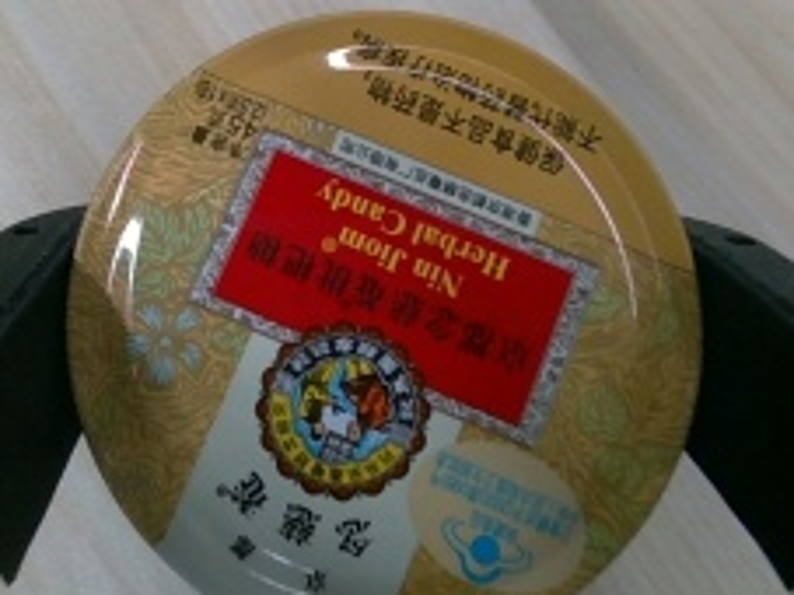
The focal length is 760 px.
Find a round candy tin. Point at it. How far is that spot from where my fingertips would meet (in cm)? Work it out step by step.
Where the fingertips would meet: pixel (352, 239), depth ≈ 11.2 cm
Round candy tin: pixel (383, 344), depth ≈ 7.8 cm
Forward = object depth − fingertip depth = 7.8 − 11.2 = -3.4 cm
Right of the fingertips ≈ 0.0 cm
Down from the fingertips ≈ 0.9 cm
Distance = √(forward² + right² + down²) = √((-3.4)² + 0.0² + 0.9²) = 3.5 cm
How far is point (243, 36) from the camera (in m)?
0.142
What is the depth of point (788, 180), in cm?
14.0
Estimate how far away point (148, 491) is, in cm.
7.9
